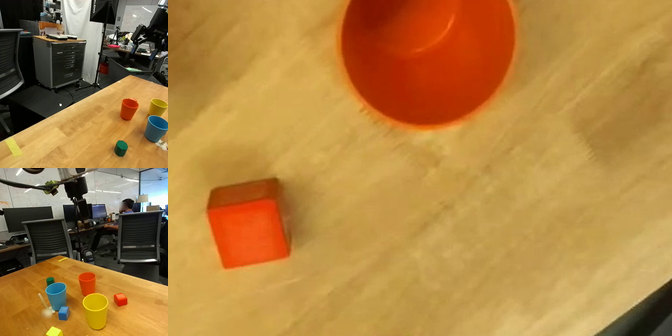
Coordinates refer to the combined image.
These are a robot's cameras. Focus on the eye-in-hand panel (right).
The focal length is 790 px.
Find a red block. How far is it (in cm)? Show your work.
Location: (251, 224)
Endpoints: (241, 184), (254, 264)
Size in pixels = sqrt((254 - 241)^2 + (264 - 184)^2) = 81 px
True size ≈ 4.4 cm
Distance = focal length * true size / size in pixels = 790 * 4.4 / 81 = 42.9 cm
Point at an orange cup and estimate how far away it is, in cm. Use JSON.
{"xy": [429, 39], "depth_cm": 41.2}
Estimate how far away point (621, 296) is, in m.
0.52
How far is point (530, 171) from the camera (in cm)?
46.3
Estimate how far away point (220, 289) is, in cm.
46.7
